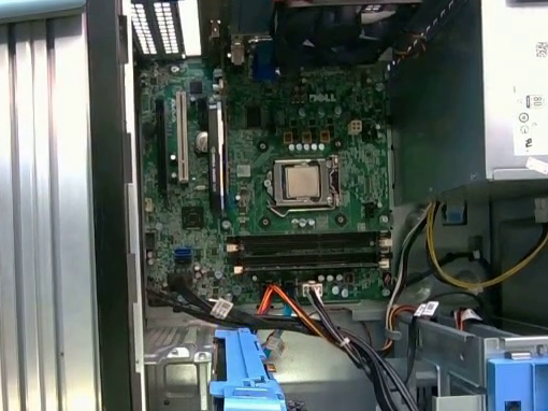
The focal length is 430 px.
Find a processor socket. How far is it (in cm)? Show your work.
Pixel: (303, 185)
Edge pixels: (273, 184), (330, 182)
Apparent span = sqrt((330 - 273)^2 + (184 - 182)^2) = 57 px
Actual span: about 5.5 cm
Distance = focal length * actual span / apparent span = 430 * 5.5 / 57 = 41.5 cm
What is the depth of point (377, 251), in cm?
41.3
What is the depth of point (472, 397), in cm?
27.7
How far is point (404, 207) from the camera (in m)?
0.43
